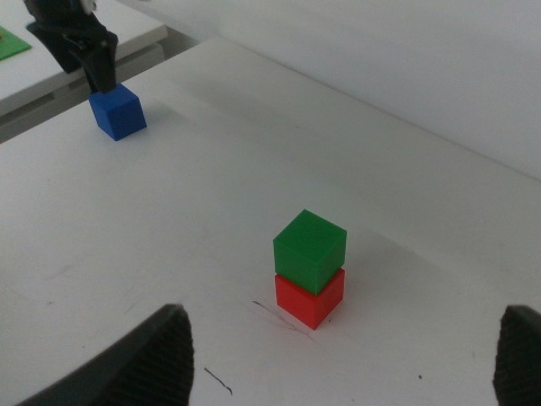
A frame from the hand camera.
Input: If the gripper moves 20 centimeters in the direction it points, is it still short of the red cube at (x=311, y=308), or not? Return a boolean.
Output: true
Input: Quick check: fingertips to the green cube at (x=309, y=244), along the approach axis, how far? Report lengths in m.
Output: Still 0.313 meters.
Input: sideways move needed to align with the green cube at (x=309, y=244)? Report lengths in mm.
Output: Looks like 15 millimeters to the left.
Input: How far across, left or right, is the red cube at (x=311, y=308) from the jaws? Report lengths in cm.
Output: Approximately 1.4 centimeters to the left.
